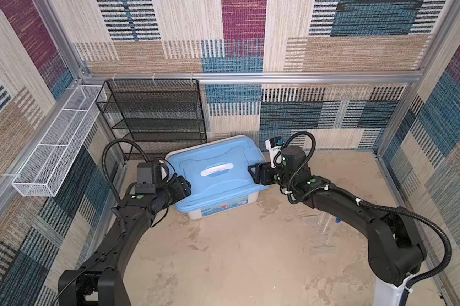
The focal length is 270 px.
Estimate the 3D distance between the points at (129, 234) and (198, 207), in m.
0.33
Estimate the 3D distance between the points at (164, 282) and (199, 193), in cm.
30.6
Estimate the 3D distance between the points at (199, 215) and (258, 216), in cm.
22.6
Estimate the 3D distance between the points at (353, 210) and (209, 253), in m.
0.54
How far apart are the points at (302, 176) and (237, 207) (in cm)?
36.9
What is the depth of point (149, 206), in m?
0.60
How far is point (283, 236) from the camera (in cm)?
92.9
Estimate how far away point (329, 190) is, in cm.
65.3
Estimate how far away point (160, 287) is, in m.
0.85
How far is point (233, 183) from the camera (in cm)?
87.9
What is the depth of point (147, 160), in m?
0.76
